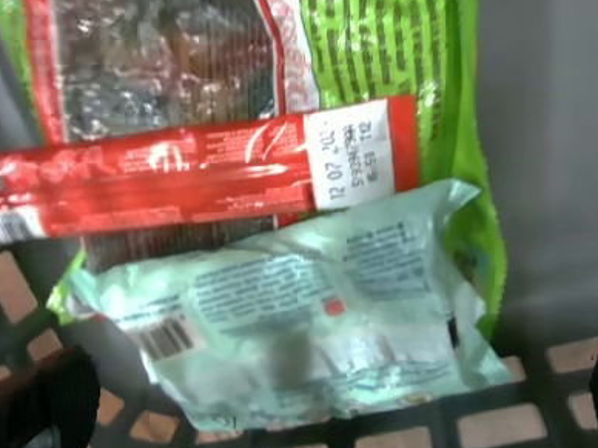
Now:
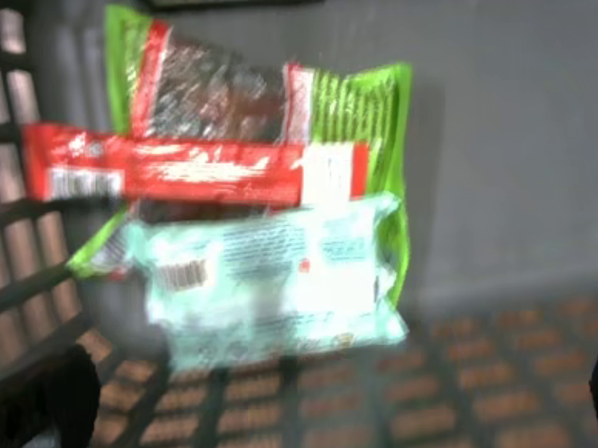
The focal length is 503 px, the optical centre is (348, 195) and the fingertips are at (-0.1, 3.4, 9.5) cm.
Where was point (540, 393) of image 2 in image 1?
out of view
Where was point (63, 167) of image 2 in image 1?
out of view
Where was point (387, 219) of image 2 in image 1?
[464, 209]
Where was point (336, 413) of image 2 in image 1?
out of view
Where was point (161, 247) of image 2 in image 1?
[119, 302]
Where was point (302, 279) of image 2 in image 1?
[334, 326]
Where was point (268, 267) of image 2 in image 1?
[277, 316]
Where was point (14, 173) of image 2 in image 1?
out of view
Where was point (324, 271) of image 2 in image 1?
[365, 313]
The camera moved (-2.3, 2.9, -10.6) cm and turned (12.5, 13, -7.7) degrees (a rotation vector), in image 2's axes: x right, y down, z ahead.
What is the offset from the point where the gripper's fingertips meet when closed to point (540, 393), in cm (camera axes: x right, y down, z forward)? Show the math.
Match in image 1: out of view, so can't triangulate
Estimated depth ~ 21.1 cm
Right of the camera = (x - centre x) * depth / focal length = (540 - 348) * 21.1 / 503 = 8.1 cm
Down from the camera = (y - centre y) * depth / focal length = (393 - 195) * 21.1 / 503 = 8.3 cm
Offset = (right, down, depth) - fingertips = (8.1, 8.3, 21.1) - (-0.1, 3.4, 9.5) = (8.2, 4.9, 11.6) cm
Between the fingers? no
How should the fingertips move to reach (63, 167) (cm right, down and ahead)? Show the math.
Match in image 1: out of view, so can't triangulate
Estimated depth ~ 22.6 cm
Right of the camera = (x - centre x) * depth / focal length = (63 - 348) * 22.6 / 503 = -12.8 cm
Down from the camera = (y - centre y) * depth / focal length = (167 - 195) * 22.6 / 503 = -1.3 cm
Offset = (right, down, depth) - fingertips = (-12.8, -1.3, 22.6) - (-0.1, 3.4, 9.5) = (-12.7, -4.7, 13.1) cm
Between the fingers? no
